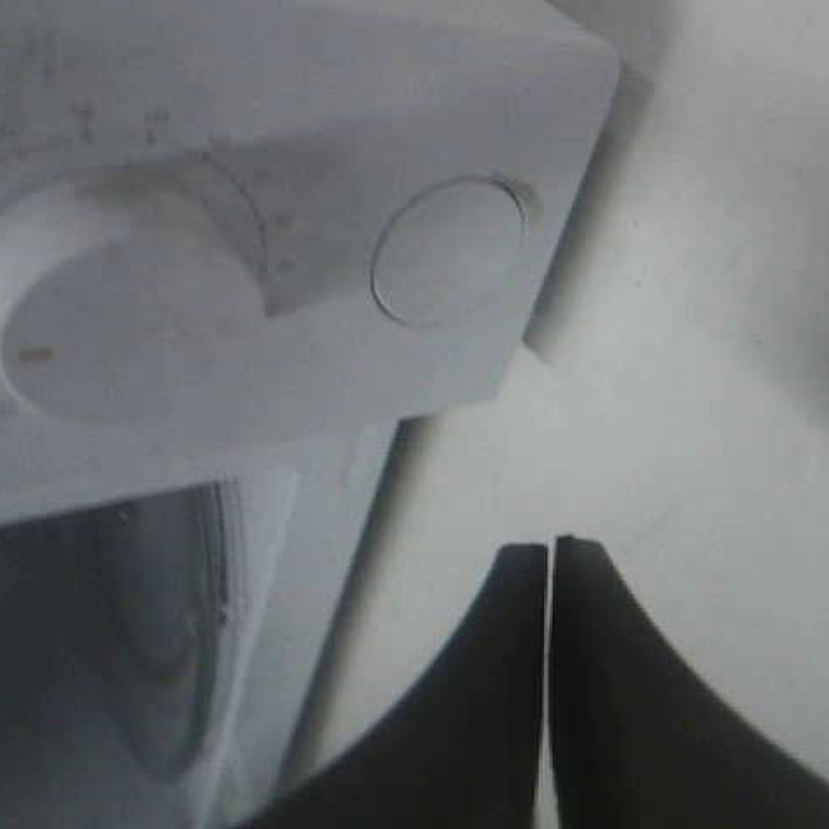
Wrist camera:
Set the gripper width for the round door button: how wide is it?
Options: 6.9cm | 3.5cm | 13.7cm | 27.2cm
3.5cm
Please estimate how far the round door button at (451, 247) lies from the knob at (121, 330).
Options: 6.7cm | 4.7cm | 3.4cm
6.7cm
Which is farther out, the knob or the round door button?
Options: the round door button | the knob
the round door button
